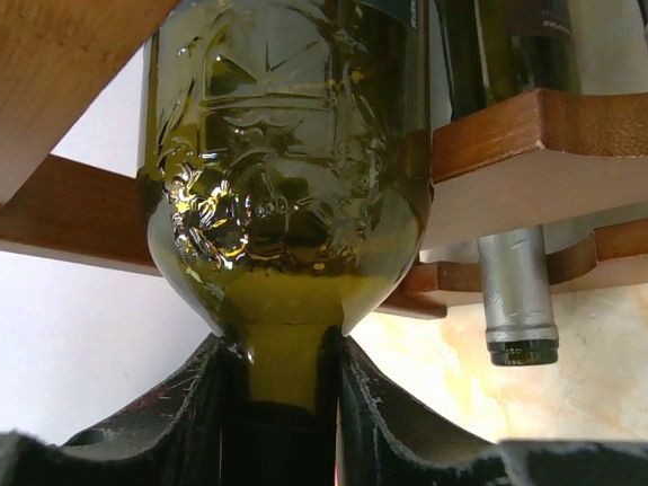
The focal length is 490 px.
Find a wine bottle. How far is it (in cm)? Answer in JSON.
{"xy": [285, 183], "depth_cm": 9.3}
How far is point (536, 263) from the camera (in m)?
0.20
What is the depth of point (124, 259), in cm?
15.5
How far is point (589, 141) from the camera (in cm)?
9.7
